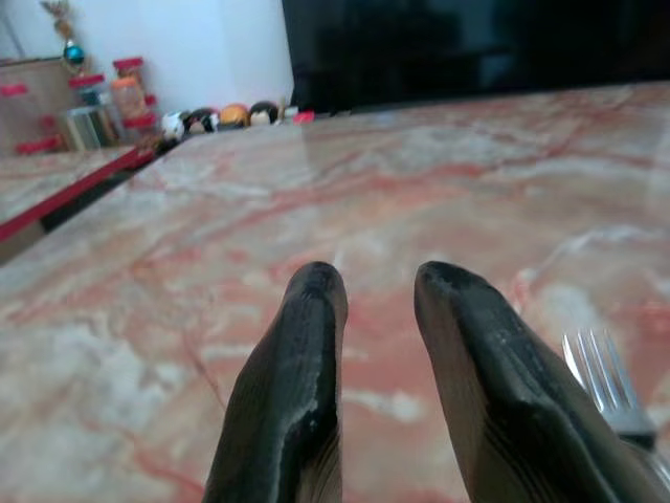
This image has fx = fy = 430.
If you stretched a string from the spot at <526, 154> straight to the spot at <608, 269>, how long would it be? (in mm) 248 mm.
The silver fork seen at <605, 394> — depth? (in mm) 190 mm.
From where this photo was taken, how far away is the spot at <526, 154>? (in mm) 487 mm.
